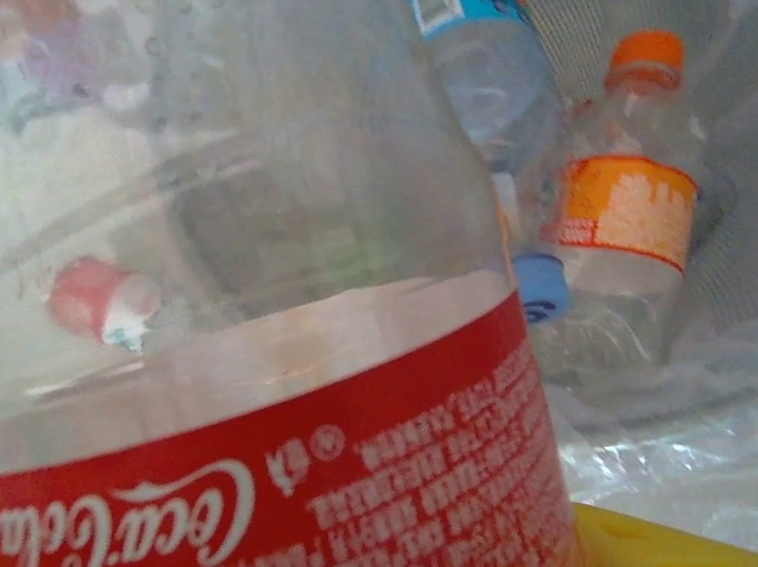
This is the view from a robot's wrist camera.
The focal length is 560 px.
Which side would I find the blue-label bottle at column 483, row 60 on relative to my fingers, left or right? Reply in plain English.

Relative to the end effector, the blue-label bottle at column 483, row 60 falls on the right.

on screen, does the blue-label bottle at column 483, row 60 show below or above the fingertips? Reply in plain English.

In the picture, the blue-label bottle at column 483, row 60 is above the fingertips.

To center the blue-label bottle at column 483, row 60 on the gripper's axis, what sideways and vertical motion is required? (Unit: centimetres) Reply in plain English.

In the gripper frame, pointing the fingers straight at the blue-label bottle at column 483, row 60 calls for a shift of 5.7 cm right and 6.6 cm up.

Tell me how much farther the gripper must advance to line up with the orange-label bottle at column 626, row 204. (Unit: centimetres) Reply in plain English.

Only counting the approach direction, the orange-label bottle at column 626, row 204 is forward of the fingertip plane by 15.4 cm.

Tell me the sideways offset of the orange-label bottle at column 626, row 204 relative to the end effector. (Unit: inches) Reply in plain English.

The lateral move that lines the hand up with the orange-label bottle at column 626, row 204 is 4.4 in right.

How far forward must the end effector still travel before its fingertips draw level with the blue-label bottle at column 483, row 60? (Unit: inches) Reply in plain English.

Projected onto the approach axis, the distance from the fingertips to the blue-label bottle at column 483, row 60 comes to 7.5 in.

